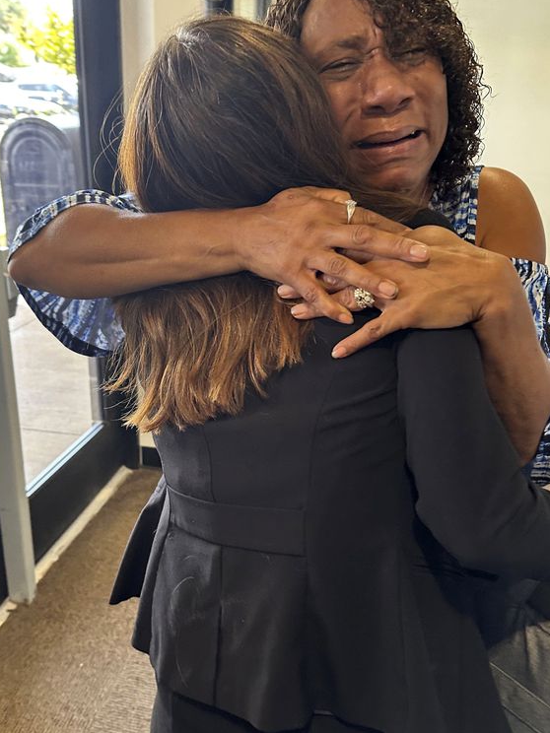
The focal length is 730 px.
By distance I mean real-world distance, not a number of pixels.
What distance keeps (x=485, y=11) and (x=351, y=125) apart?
5.17 meters

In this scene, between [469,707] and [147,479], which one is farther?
[147,479]

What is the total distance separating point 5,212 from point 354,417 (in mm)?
1865

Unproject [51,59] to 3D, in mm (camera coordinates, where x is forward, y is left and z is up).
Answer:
(2332, 716, 983)

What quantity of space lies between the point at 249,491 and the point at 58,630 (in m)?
1.64

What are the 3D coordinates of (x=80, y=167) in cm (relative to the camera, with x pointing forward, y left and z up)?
(261, 70, 71)

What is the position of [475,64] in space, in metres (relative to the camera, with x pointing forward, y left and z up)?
(1.04, -0.28, 0.43)

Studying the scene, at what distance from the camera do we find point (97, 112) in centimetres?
258

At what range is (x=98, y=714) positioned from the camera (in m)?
1.79

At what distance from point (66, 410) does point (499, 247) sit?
210cm

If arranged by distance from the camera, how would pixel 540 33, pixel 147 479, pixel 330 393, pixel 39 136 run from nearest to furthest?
pixel 330 393 < pixel 39 136 < pixel 147 479 < pixel 540 33

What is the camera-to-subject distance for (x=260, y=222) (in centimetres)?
70

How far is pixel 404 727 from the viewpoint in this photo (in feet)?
2.18

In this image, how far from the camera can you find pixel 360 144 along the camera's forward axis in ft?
3.00

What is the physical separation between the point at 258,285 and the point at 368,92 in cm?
35

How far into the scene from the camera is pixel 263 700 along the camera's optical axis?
68cm

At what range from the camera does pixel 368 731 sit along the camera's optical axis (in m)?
0.71

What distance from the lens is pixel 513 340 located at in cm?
69

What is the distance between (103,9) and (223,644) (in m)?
2.34

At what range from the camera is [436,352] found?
63 centimetres

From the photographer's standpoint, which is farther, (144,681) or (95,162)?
(95,162)

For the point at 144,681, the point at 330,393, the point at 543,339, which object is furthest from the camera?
the point at 144,681

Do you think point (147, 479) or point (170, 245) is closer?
point (170, 245)
